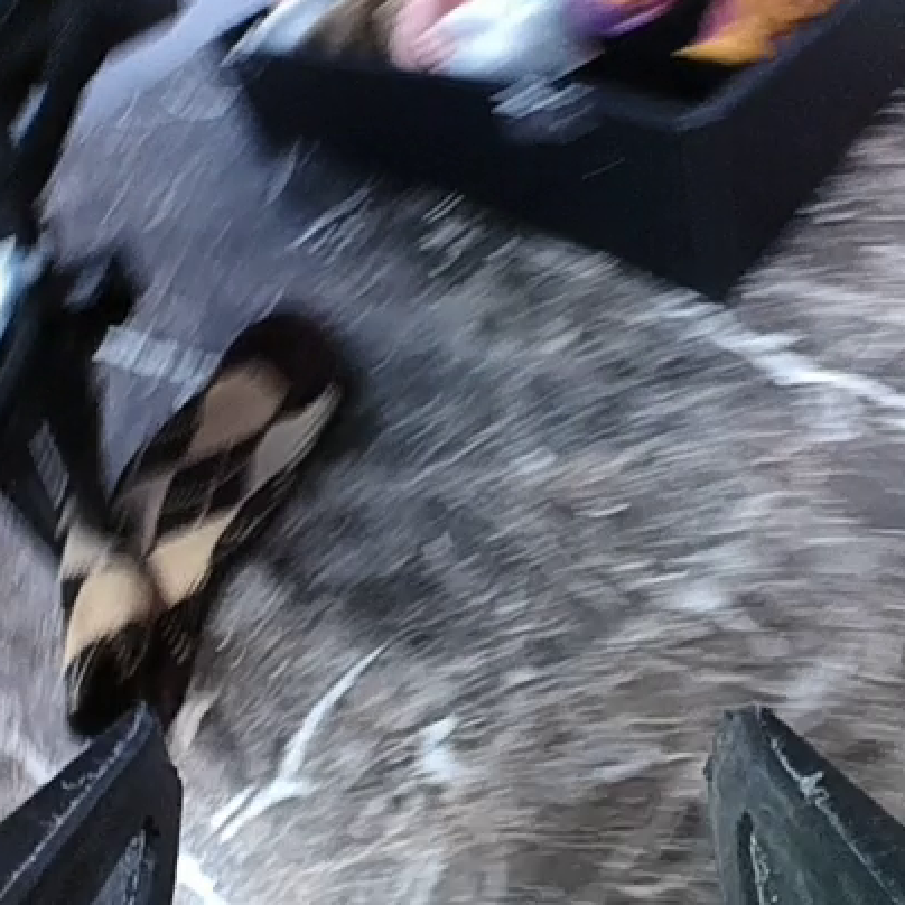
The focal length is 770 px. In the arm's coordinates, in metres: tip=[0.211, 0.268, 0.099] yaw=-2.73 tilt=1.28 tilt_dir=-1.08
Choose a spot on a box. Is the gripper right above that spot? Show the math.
Box: pixel (670, 175)
Going straight down, the gripper lands at: (558, 863)
Offset right in the picture ≈ 0.066 m
Offset up in the picture ≈ 0.175 m
Picture right, in the arm's axes = (cos(yaw), sin(yaw)) = (cos(-2.73), sin(-2.73)) = (-0.916, -0.400)
Picture up, in the arm's axes = (-sin(yaw), cos(yaw)) = (0.400, -0.916)
Move = offset right * picture right + offset up * picture up = 0.066 * (-0.916, -0.400) + 0.175 * (0.400, -0.916) = (0.010, -0.187) m
New position = tip + move = (0.211, 0.268) + (0.010, -0.187) = (0.221, 0.081) m
Length of the move = sqrt(0.010^2 + (-0.187)^2) = 0.187 m
Lined up (within 0.02 m)? 0.187 >= 0.02, so no
